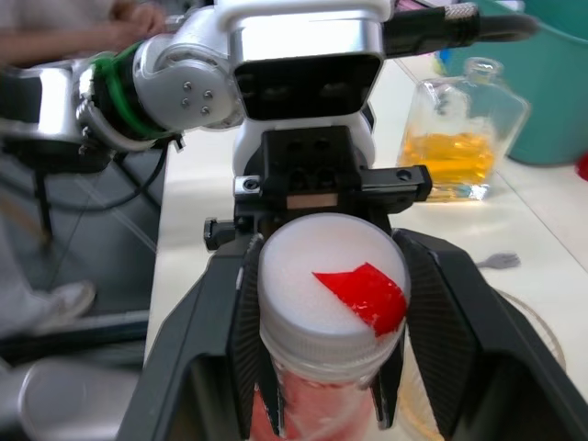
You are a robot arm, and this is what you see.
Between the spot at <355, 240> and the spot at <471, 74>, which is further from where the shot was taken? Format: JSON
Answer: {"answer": "spot at <471, 74>"}
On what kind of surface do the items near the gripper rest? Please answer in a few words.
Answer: A white tabletop.
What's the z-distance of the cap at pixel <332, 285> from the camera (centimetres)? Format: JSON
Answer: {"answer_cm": 8.1}
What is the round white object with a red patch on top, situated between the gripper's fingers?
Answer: It is the lid of a bottle or jar.
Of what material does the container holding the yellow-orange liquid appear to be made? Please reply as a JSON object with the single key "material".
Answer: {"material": "clear glass or plastic"}
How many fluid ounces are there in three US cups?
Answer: There are 24 US fluid ounces in three US cups.
